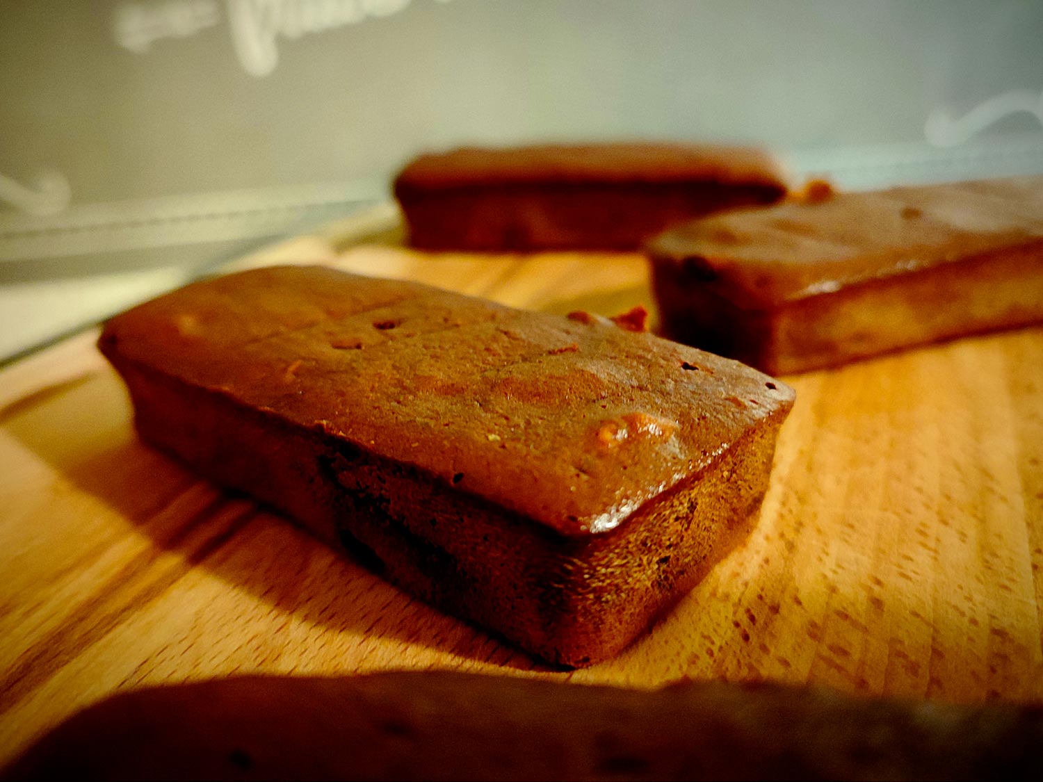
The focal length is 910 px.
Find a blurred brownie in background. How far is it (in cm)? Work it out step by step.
Location: (576, 193)
Endpoints: (404, 206), (782, 177)
Size in the image = √((782 − 404)² + (206 − 177)²) = 379 px
Real size ≈ 9.6 cm
Depth = focal length × real size ÷ size in the image = 910 × 9.6 ÷ 379 = 23.1 cm
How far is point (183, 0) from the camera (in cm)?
24.1
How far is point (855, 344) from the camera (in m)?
0.166
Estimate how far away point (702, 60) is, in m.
0.276
